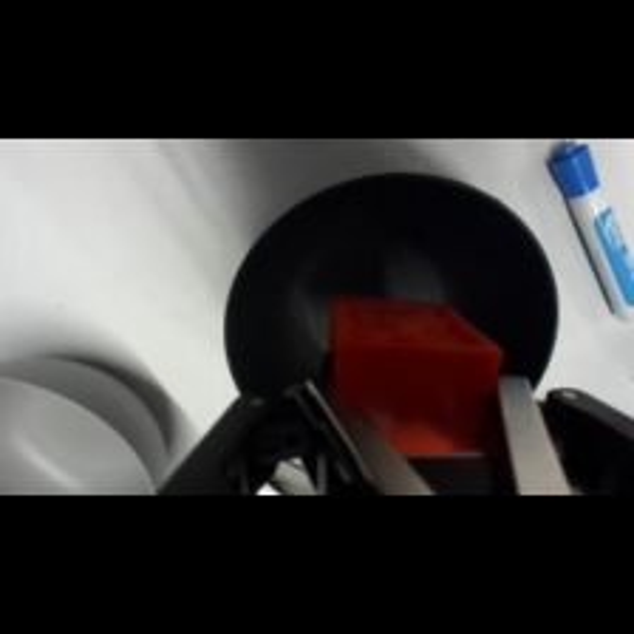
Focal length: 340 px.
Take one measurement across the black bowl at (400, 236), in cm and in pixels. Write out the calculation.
Physical span ≈ 15.6 cm
Edge pixels: (233, 290), (550, 276)
Span in pixels = √((550 - 233)² + (290 - 276)²) = 317 px
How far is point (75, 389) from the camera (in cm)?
20.8
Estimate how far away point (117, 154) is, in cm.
21.0
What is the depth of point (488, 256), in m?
0.189
